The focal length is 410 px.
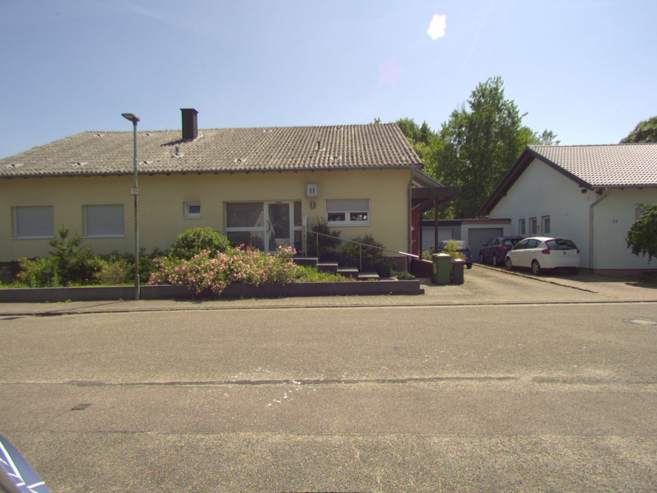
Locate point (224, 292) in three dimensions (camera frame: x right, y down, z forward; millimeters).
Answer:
(-2810, 1222, 11110)

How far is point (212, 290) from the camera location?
1110 centimetres

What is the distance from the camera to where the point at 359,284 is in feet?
37.5

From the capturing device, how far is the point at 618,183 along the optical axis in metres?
16.0

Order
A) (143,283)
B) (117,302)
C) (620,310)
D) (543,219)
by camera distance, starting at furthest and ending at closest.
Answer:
(543,219) → (143,283) → (117,302) → (620,310)

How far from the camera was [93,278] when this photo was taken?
43.5 feet

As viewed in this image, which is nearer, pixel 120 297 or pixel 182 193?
pixel 120 297

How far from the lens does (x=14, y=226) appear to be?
51.6 feet

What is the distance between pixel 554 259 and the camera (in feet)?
54.3

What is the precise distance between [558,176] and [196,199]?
16.8 metres

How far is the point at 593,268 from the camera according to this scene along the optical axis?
17.1 meters

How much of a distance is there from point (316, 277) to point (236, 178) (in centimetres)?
567

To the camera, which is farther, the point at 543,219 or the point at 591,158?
the point at 543,219

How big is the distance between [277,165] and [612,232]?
45.3ft

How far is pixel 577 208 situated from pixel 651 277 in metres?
5.01

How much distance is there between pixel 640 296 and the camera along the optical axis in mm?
10491

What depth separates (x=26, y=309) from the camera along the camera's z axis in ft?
31.2

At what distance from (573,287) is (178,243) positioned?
13.5m

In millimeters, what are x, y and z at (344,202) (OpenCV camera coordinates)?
(591, -1565, 15126)

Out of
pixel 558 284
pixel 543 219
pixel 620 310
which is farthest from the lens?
pixel 543 219

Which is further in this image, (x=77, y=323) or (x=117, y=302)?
(x=117, y=302)

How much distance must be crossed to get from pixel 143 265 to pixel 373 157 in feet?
28.2

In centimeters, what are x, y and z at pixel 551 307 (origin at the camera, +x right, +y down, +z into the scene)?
(492, 131, 904)
